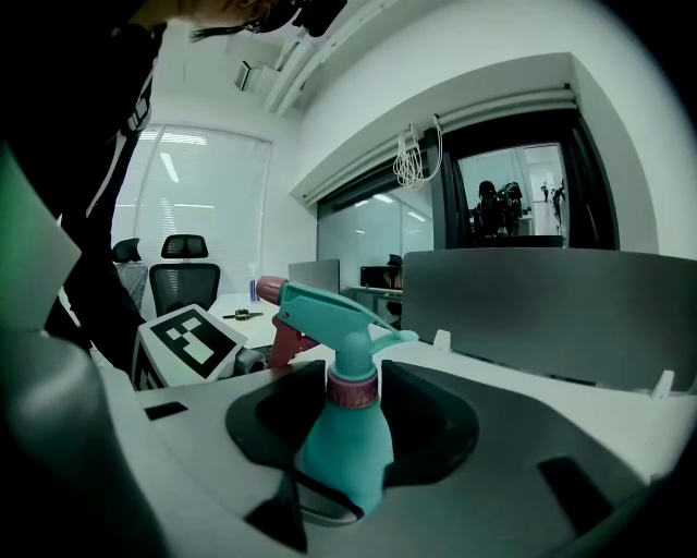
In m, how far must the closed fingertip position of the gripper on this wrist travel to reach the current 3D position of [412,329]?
0.395

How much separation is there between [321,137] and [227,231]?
1.158 meters

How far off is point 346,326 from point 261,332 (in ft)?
1.686

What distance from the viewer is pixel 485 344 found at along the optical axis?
0.285 meters

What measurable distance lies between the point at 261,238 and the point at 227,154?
0.946 meters

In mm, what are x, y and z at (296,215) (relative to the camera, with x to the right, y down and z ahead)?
(-572, -709, 1664)

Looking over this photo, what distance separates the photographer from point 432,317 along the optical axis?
1.280 feet

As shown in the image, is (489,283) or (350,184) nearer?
(489,283)

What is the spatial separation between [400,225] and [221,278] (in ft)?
5.274

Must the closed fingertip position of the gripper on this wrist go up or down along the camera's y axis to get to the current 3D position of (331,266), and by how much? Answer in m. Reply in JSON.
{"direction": "up", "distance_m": 0.122}

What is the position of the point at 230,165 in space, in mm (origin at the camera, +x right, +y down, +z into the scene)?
(-1152, -1118, 1186)

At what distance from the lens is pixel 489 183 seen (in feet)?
2.356

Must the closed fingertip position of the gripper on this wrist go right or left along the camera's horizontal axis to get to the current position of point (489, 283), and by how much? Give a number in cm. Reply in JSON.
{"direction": "right", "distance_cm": 29.6}

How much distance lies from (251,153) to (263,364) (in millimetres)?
2027

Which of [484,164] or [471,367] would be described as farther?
[484,164]

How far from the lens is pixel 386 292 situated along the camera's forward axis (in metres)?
1.509

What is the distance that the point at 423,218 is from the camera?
1093 millimetres

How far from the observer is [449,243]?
703 mm

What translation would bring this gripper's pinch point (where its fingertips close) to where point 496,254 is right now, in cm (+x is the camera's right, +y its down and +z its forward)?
(30.3, -10.6, 16.0)

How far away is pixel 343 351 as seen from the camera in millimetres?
96

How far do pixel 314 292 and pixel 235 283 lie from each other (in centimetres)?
160.7

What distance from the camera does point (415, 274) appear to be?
1.403 feet

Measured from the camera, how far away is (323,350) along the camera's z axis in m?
0.404

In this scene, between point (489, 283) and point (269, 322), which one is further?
point (269, 322)

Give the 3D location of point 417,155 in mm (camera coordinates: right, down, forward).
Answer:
(372, -689, 737)

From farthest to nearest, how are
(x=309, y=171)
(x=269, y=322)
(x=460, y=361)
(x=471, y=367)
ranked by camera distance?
(x=309, y=171) → (x=269, y=322) → (x=460, y=361) → (x=471, y=367)

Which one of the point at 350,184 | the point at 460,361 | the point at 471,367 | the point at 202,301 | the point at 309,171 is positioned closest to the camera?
the point at 471,367
